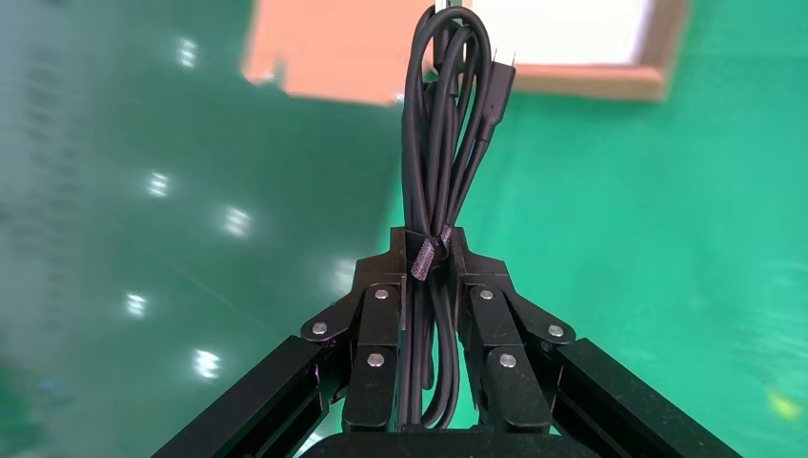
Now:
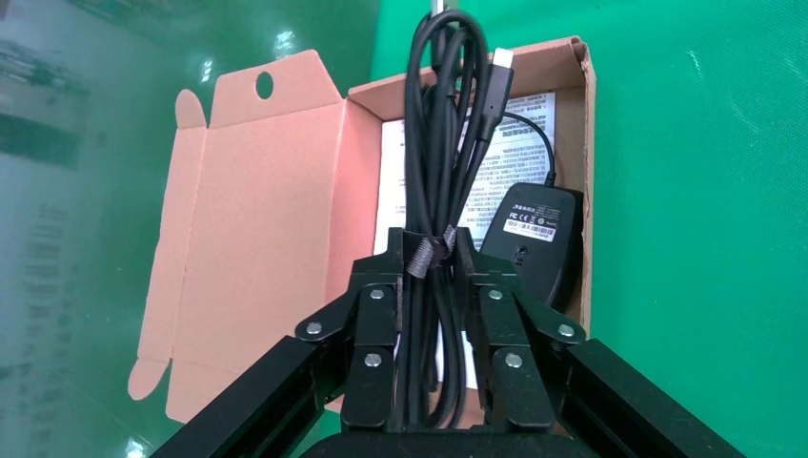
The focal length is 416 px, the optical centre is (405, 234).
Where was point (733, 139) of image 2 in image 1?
out of view
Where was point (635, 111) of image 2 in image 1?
out of view
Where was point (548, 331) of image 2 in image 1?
on the gripper
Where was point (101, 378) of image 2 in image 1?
[186, 105]
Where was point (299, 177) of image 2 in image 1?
out of view
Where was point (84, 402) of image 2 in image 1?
[169, 129]
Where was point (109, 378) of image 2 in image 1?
[195, 104]
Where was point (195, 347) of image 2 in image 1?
[305, 39]
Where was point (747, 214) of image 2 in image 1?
out of view
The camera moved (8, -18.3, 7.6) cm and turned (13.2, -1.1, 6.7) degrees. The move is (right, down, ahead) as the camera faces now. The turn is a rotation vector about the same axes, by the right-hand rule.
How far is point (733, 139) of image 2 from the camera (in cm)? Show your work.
In image 1: out of view, so can't triangulate
Estimated depth ~ 21.9 cm
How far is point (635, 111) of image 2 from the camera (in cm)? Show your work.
In image 1: out of view, so can't triangulate
Estimated depth ~ 24.6 cm
